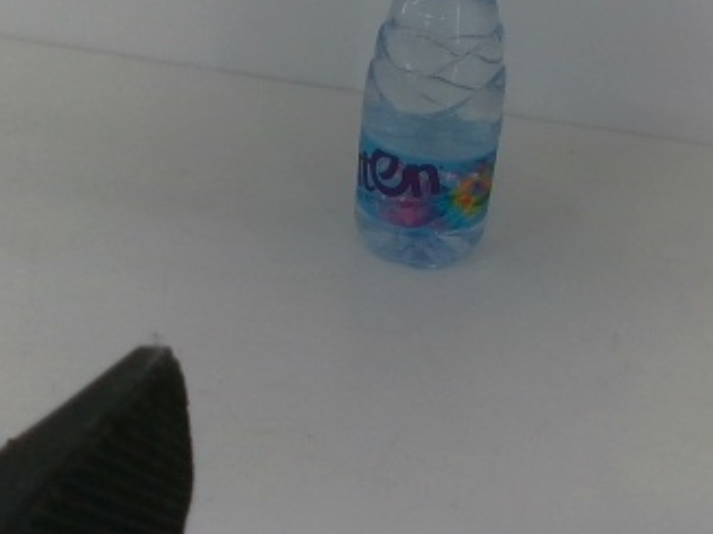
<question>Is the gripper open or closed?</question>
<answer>It cannot be determined with certainty, as only one dark, finger-like part is visible at the edge of the picture.</answer>
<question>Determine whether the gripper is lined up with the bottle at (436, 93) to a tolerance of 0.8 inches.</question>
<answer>no</answer>
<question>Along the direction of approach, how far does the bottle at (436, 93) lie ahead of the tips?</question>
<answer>12.2 inches</answer>
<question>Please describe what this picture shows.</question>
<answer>A clear plastic water bottle with a blue, colourful label stands on a plain white surface, with a dark, ribbed object partly visible in the lower left corner.</answer>
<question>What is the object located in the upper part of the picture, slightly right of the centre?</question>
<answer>A plastic water bottle</answer>
